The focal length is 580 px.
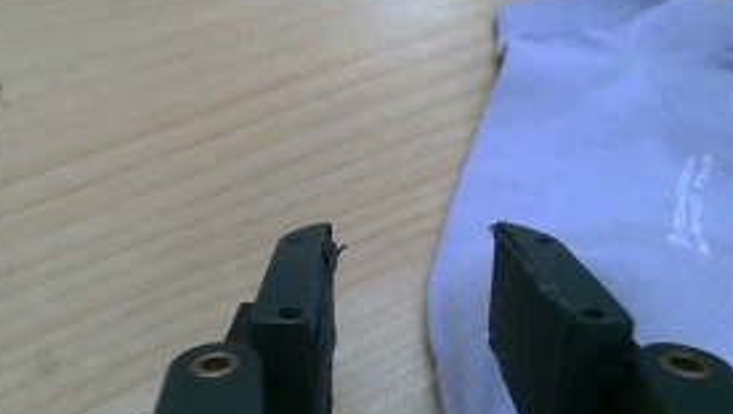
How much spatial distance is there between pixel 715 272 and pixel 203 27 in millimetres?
176

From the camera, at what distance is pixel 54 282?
0.147 m

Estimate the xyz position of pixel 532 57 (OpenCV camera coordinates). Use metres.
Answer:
(0.050, -0.045, 0.179)

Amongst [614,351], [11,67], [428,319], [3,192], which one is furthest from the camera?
[11,67]

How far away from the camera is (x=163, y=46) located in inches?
7.84

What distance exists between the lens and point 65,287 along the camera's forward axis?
0.480 ft

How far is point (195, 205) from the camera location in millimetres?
162

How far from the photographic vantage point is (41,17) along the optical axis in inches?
8.14

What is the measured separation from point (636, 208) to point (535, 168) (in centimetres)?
2.9

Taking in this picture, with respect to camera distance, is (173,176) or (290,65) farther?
(290,65)

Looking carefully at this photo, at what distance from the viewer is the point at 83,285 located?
5.79 inches

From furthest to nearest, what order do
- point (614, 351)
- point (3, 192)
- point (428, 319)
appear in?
point (3, 192) → point (428, 319) → point (614, 351)

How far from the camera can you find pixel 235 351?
0.236ft

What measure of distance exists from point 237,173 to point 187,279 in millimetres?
36

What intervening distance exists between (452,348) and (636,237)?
0.181 feet

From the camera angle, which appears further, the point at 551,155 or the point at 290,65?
the point at 290,65

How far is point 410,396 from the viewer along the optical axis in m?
0.133

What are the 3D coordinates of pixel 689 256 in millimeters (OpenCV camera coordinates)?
(79, 12, 142)

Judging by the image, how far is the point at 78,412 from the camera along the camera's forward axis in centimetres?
12.9

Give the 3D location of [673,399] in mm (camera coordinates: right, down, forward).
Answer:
(34, 21, 63)

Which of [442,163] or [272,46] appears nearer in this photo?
[442,163]

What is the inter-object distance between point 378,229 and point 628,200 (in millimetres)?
70

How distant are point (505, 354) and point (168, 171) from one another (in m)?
0.114
